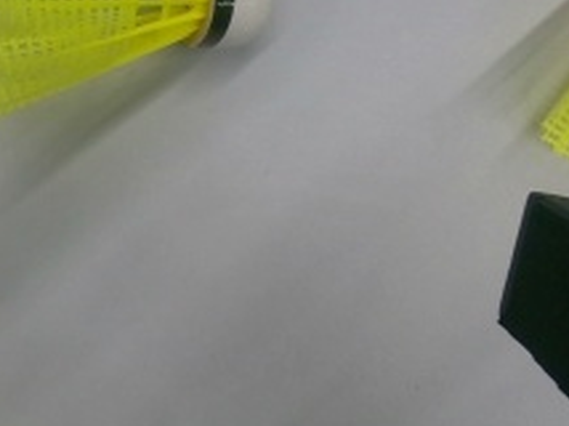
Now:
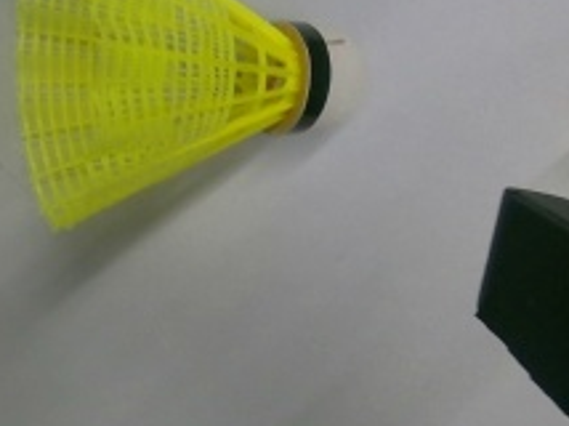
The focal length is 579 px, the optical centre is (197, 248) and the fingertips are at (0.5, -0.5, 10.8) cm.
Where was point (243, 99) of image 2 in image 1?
[148, 2]
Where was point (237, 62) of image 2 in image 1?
out of view
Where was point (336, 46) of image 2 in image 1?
out of view
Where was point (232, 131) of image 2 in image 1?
[144, 35]
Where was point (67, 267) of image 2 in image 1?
[15, 175]
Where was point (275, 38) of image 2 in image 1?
out of view
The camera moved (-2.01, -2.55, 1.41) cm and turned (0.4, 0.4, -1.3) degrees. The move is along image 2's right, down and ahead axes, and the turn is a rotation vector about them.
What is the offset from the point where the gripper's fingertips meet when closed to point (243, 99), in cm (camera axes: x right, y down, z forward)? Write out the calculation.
Same point in image 1: (148, 2)
Lens distortion: small
Without the rotation = (148, 2) rotated by (-0.4, -0.4, 1.3) degrees = (150, 6)
Shift in x = 150 - 243 = -93 px
Pixels from centre = 150 - 197 = -47 px
Depth = (focal length · move right - pixels from centre · move ahead) / shift = (579 · (-2.01) - (-47) · 1.41) / (-93) = (-1163.79 - (-66.27)) / (-93) = -1097.52 / (-93) = 11.8 cm
Right of the camera = (x - centre x) · depth / focal length = (243 - 197) · 11.8 / 579 = 0.9 cm
Down from the camera = (y - centre y) · depth / focal length = (99 - 248) · 11.8 / 579 = -3.0 cm
Offset = (right, down, depth) - fingertips = (0.9, -3.0, 11.8) - (0.5, -0.5, 10.8) = (0.4, -2.5, 1.0) cm
If I closed now, would that point be between the fingertips? no
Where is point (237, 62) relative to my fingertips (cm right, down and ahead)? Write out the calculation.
Same point in image 1: out of view, so can't triangulate
Estimated depth ≈ 11.8 cm
Right of the camera = (x - centre x) · depth / focal length = (237 - 197) · 11.8 / 579 = 0.8 cm
Down from the camera = (y - centre y) · depth / focal length = (62 - 248) · 11.8 / 579 = -3.8 cm
Offset = (right, down, depth) - fingertips = (0.8, -3.8, 11.8) - (0.5, -0.5, 10.8) = (0.3, -3.3, 1.0) cm
If I closed now, would that point be between the fingertips? no
